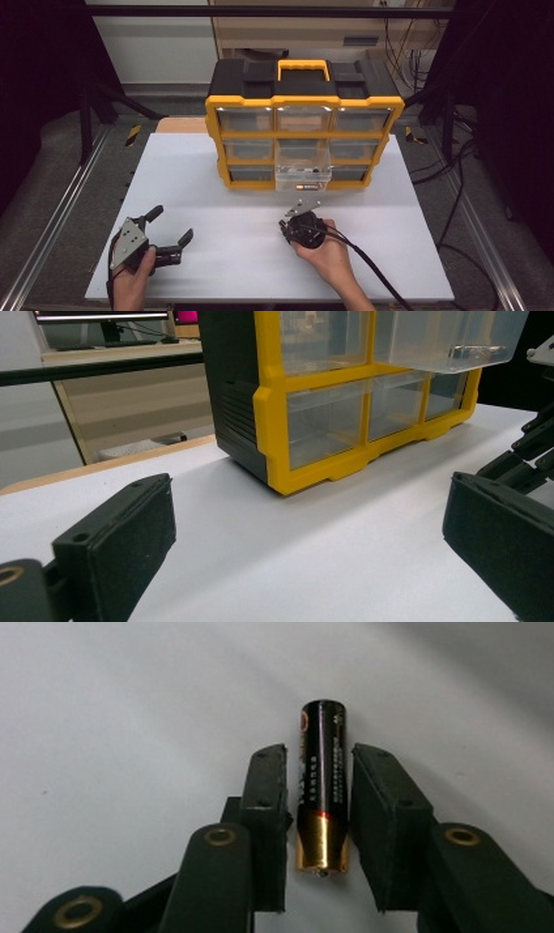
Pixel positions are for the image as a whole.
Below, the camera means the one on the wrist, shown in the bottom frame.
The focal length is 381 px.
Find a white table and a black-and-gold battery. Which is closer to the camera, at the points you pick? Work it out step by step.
White table: pixel (93, 675), depth ~ 13.3 cm
Black-and-gold battery: pixel (320, 786), depth ~ 9.5 cm
Depths: 9.5 < 13.3
Answer: black-and-gold battery
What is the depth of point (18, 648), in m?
0.138
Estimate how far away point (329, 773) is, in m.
0.099
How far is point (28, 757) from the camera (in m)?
0.121
